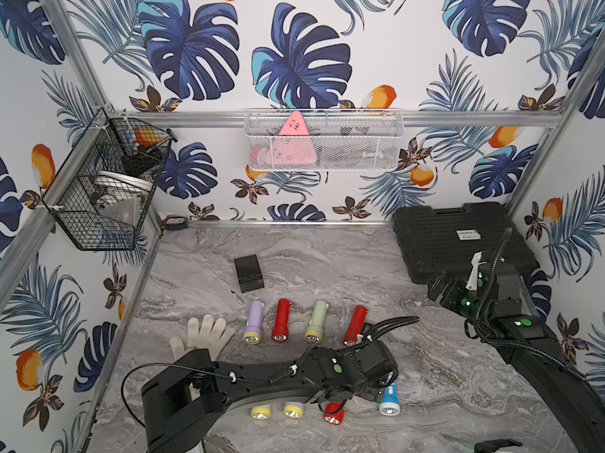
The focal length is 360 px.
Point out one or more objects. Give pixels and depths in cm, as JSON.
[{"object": "black tape roll", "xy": [172, 222], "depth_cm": 123.2}, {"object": "small black box", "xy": [248, 268], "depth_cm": 107.4}]
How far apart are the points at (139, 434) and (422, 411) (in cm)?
66.0
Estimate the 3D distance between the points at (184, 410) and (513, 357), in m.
0.490
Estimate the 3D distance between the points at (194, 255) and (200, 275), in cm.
8.6
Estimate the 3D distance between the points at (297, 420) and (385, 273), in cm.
51.0
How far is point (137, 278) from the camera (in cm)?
115.8
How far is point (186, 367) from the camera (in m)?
0.467
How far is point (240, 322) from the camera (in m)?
0.998
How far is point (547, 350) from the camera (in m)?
0.535
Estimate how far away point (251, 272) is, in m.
1.059
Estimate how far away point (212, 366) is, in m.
0.472
